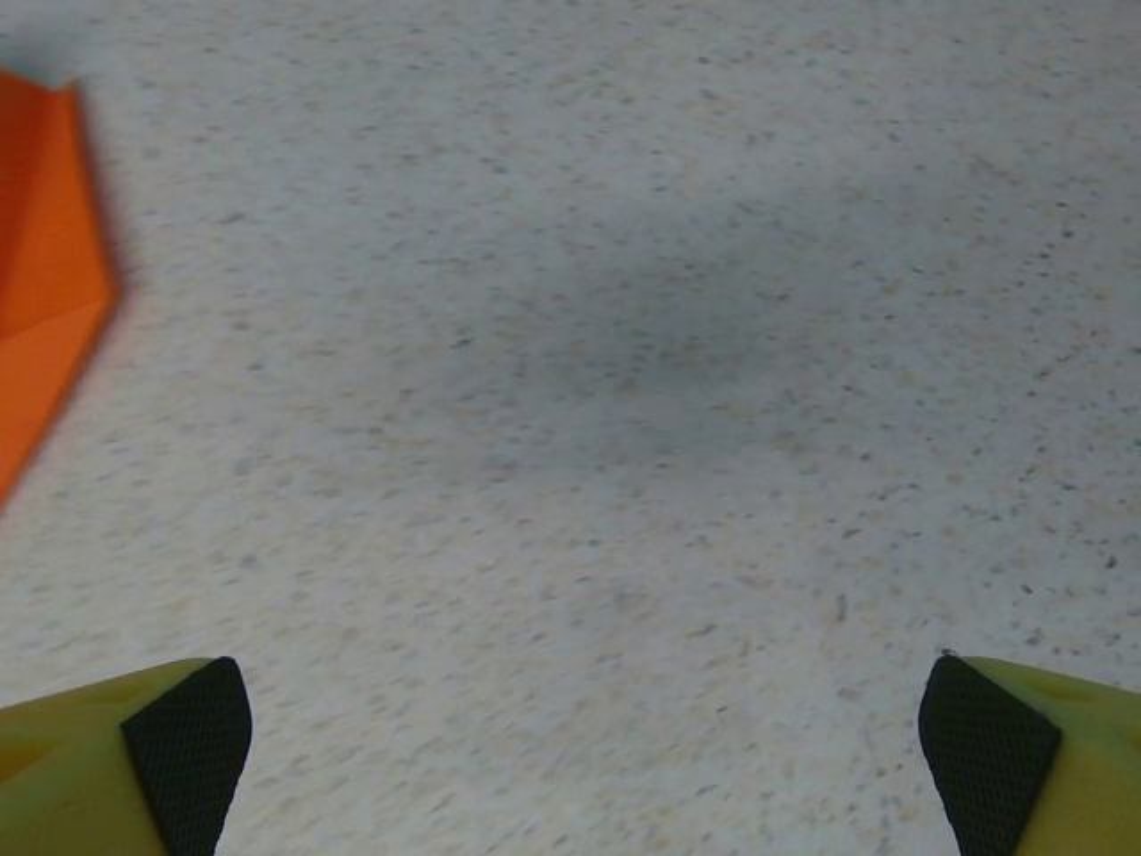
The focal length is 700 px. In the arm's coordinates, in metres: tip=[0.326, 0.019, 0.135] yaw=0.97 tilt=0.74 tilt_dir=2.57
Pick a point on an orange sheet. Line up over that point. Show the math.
Orange sheet: at (57, 280)
Spot straight below the gripper: (593, 660)
Error right in the picture: about -0.192 m
Error up in the picture: about 0.132 m
Picture right, in the arm's axes = (cos(yaw), sin(yaw)) = (cos(0.97), sin(0.97)) = (0.565, 0.825)
Picture up, in the arm's axes = (-sin(yaw), cos(yaw)) = (-0.825, 0.565)
Move = error right * picture right + error up * picture up = -0.192 * (0.565, 0.825) + 0.132 * (-0.825, 0.565) = (-0.217, -0.084) m
Target = tip + move = (0.326, 0.019) + (-0.217, -0.084) = (0.109, -0.065) m
Length of the move = sqrt((-0.217)^2 + (-0.084)^2) = 0.233 m
Lined up before moving (within 0.02 m)? 0.233 >= 0.02, so no
